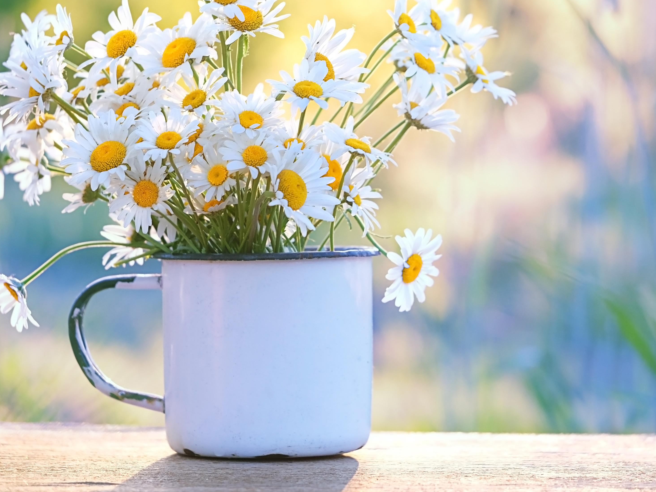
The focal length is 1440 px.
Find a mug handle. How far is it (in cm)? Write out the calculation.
Location: (82, 343)
Opposite edges: (101, 278), (117, 399)
Apparent size = sqrt((117 - 101)^2 + (399 - 278)^2) = 122 px
Real size: about 5.2 cm
Distance from the camera = focal length * real size / apparent size = 1440 * 5.2 / 122 = 61.4 cm
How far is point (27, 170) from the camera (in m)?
0.599
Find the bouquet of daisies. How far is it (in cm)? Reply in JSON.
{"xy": [219, 133], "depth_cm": 55.4}
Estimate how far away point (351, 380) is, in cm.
57.6
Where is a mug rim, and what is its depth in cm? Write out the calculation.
Location: (278, 255)
Opposite edges: (152, 257), (378, 253)
Apparent size = sqrt((378 - 152)^2 + (257 - 253)^2) = 226 px
Real size: about 9.0 cm
Distance from the camera = focal length * real size / apparent size = 1440 * 9.0 / 226 = 57.3 cm
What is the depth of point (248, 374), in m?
0.563
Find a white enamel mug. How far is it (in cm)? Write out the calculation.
Location: (255, 352)
Opposite edges: (72, 340), (369, 358)
Apparent size = sqrt((369 - 72)^2 + (358 - 340)^2) = 298 px
Real size: about 11.7 cm
Distance from the camera = focal length * real size / apparent size = 1440 * 11.7 / 298 = 56.5 cm
